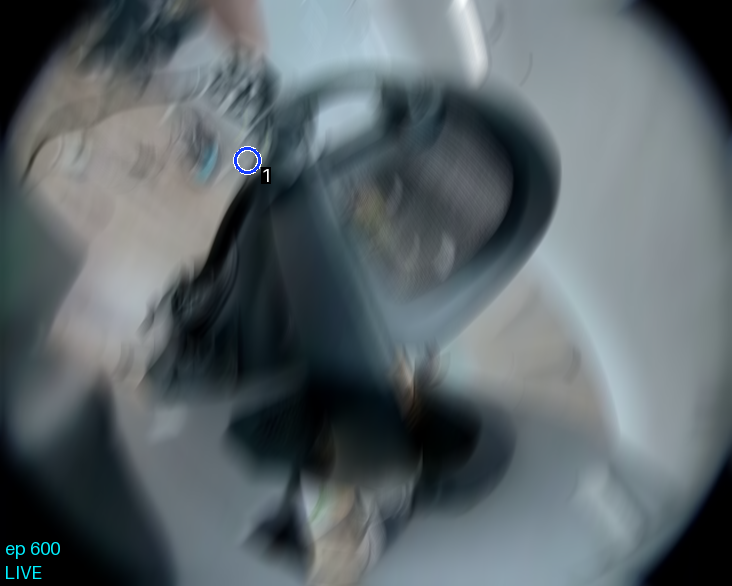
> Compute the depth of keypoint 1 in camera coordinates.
It's about 1.80 metres away.
